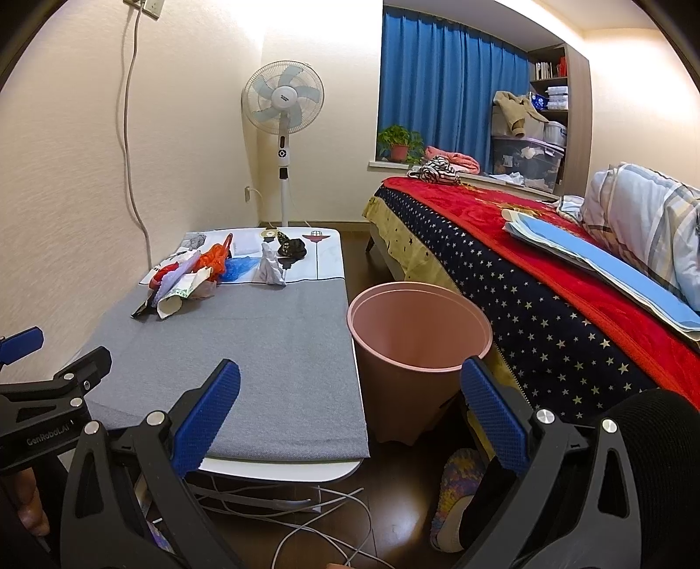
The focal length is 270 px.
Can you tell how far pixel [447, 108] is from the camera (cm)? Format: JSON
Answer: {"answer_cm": 200.2}
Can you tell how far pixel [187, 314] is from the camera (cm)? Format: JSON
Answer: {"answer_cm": 40.9}
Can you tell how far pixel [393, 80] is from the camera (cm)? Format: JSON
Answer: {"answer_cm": 187.4}
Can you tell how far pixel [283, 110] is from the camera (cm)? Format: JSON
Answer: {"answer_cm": 117.2}
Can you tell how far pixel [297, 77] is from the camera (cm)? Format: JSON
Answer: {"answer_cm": 107.3}
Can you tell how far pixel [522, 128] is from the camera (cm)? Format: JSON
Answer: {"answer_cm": 170.1}
